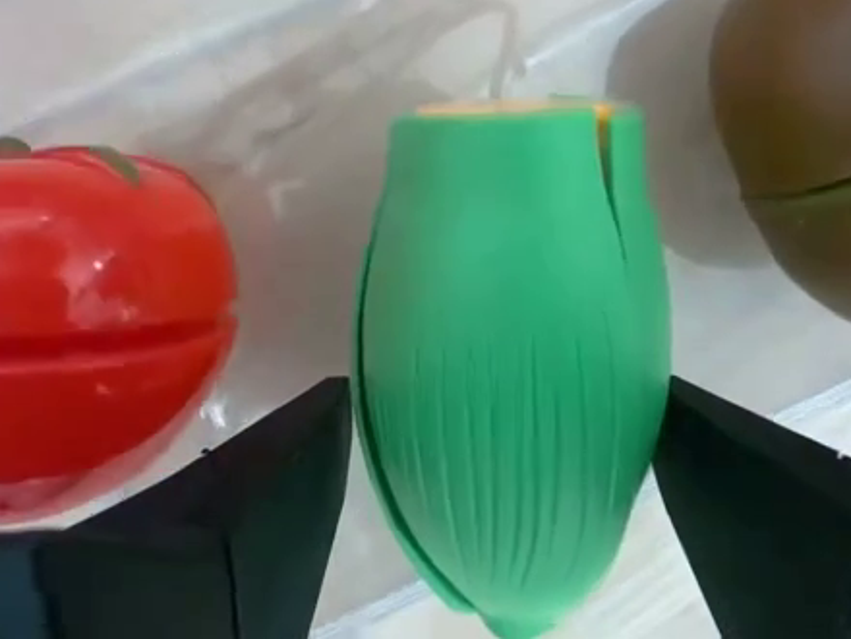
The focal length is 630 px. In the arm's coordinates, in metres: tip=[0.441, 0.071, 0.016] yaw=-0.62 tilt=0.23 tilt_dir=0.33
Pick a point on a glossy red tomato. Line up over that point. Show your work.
Glossy red tomato: pixel (28, 270)
Where the gripper would land: (497, 397)
Gap right in the picture ≈ -0.059 m
Gap up in the picture ≈ 0.028 m
Picture right, in the arm's axes = (cos(yaw), sin(yaw)) = (cos(-0.62), sin(-0.62)) = (0.814, -0.581)
Picture up, in the arm's axes = (-sin(yaw), cos(yaw)) = (0.581, 0.814)
Move = gap right × picture right + gap up × picture up = -0.059 × (0.814, -0.581) + 0.028 × (0.581, 0.814) = (-0.032, 0.057) m
New position = tip + move = (0.441, 0.071) + (-0.032, 0.057) = (0.409, 0.128) m
Distance to move = √((-0.032)² + 0.057²) = 0.065 m
Lined up before the move (within 0.02 m)? 0.065 ≥ 0.02, so no
